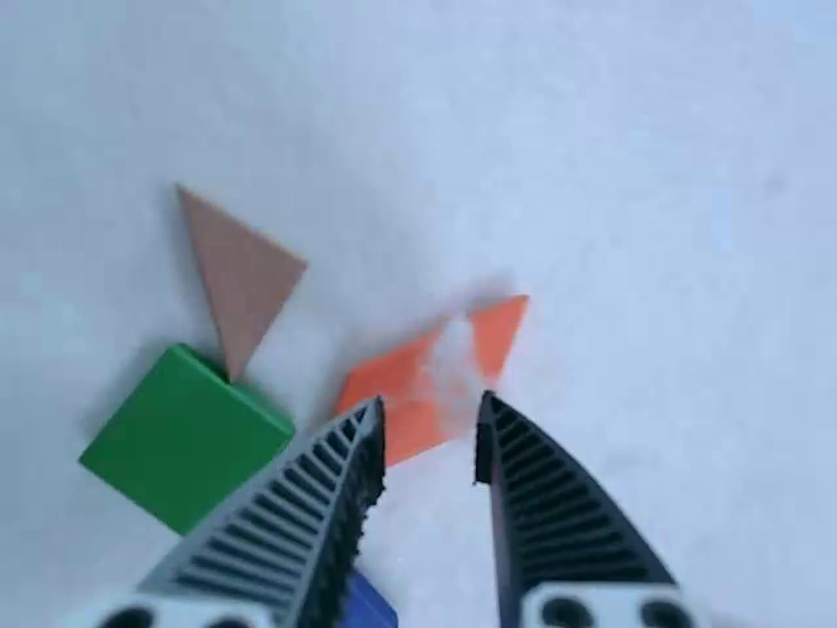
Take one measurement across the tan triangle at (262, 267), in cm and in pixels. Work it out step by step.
Actual size ≈ 2.2 cm
Edge pixels: (204, 283), (298, 258)
Size in pixels = √((298 - 204)² + (283 - 258)²) = 97 px
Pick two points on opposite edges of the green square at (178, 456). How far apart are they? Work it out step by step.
Actual size ≈ 3.4 cm
Edge pixels: (140, 505), (234, 385)
Size in pixels = √((234 - 140)² + (505 - 385)²) = 152 px
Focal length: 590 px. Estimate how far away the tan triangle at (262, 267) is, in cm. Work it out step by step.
Distance = focal length · actual size / size in pixels = 590 · 2.2 / 97 = 13.4 cm
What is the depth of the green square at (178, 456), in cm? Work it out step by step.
Distance = focal length · actual size / size in pixels = 590 · 3.4 / 152 = 13.2 cm
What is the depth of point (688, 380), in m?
0.159
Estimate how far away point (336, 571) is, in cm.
9.1
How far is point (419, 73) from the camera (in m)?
0.147
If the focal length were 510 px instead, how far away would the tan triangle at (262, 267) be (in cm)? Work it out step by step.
Distance = focal length · actual size / size in pixels = 510 · 2.2 / 97 = 11.6 cm
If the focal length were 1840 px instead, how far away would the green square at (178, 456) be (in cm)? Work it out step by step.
Distance = focal length · actual size / size in pixels = 1840 · 3.4 / 152 = 41.2 cm
